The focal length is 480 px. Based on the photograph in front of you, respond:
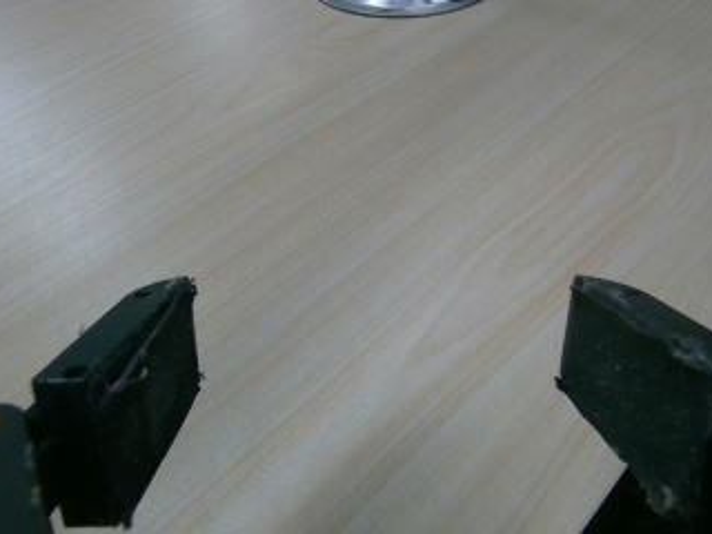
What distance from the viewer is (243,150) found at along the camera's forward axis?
242 mm

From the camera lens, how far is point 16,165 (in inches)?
9.58

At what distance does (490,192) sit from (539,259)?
0.040 metres

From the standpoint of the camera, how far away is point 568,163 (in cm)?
22.4

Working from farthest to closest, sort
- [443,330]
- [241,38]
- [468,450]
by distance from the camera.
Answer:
[241,38] > [443,330] > [468,450]

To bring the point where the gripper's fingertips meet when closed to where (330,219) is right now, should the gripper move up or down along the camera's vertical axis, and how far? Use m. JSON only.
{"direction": "up", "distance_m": 0.028}

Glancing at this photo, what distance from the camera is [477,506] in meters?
0.137

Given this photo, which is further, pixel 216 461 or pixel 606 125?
pixel 606 125

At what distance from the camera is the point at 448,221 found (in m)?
0.205

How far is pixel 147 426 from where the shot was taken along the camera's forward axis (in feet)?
0.238

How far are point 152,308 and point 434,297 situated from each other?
0.121 metres

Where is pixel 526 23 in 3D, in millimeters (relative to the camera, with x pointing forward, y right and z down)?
(307, 108, -154)

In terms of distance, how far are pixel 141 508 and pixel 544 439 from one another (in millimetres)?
122

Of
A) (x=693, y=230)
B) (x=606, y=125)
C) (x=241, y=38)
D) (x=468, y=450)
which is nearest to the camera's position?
(x=468, y=450)

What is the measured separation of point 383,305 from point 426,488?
2.55 inches

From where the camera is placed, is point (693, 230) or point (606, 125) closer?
point (693, 230)

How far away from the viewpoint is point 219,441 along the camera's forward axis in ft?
0.496

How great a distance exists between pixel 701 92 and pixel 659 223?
0.105 meters

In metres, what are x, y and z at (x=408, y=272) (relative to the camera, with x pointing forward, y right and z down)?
(0.190, 0.020, 0.002)

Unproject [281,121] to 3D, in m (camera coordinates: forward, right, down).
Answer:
(0.255, -0.040, -0.077)

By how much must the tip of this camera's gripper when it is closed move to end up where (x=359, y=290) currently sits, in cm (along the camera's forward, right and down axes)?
(7.2, -0.5, 0.1)

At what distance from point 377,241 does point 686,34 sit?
0.241 m

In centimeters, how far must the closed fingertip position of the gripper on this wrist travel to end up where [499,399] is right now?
6.8

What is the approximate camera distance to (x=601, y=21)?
30.3cm

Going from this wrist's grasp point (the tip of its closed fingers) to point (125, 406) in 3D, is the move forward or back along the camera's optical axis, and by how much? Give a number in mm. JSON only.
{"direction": "back", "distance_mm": 47}

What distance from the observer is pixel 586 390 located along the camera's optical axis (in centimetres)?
9.2
